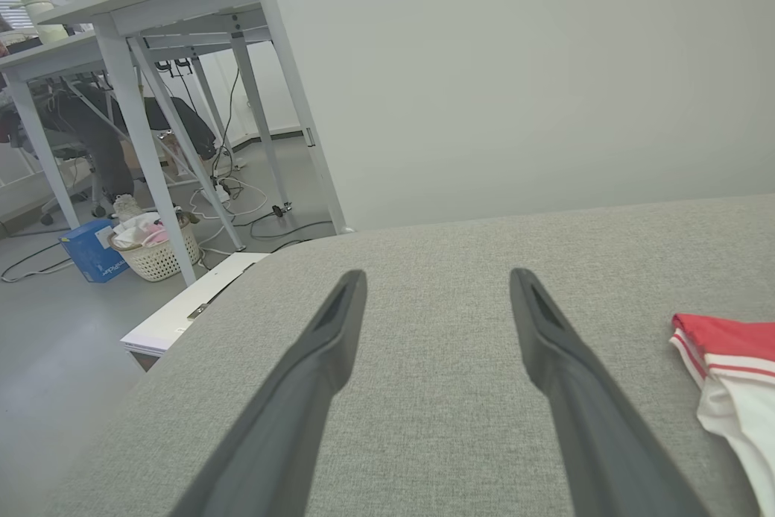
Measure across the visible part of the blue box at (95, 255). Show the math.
True size ≈ 22.8 cm
Edge pixels: (82, 225), (106, 280)
Size in the image = √((106 - 82)² + (280 - 225)²) = 60 px
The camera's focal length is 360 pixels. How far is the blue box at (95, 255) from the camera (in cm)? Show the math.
Depth = focal length · true size / size in the image = 360 · 22.8 / 60 = 136.8 cm
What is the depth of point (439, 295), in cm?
32.9
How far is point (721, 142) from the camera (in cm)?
55.8
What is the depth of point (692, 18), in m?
0.482
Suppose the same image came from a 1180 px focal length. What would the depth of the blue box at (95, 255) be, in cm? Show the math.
Depth = focal length · true size / size in the image = 1180 · 22.8 / 60 = 448.4 cm
